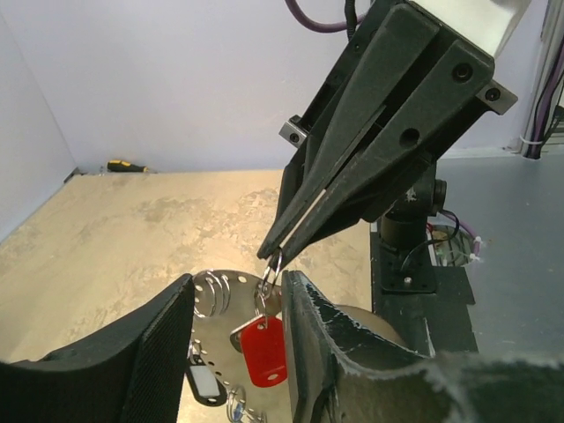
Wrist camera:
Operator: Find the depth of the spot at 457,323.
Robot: Estimated at 465 millimeters.
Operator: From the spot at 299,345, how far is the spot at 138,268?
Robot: ~571 millimeters
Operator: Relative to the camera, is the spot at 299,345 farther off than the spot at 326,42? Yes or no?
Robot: no
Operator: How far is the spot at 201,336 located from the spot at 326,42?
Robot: Looks like 656 millimeters.
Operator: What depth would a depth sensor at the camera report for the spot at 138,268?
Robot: Looks like 618 millimeters.
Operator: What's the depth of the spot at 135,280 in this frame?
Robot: I'd say 596 millimeters.
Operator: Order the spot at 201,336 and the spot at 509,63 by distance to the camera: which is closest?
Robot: The nearer one is the spot at 201,336.
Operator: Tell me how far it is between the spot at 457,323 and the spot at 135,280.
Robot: Looks like 466 millimeters.
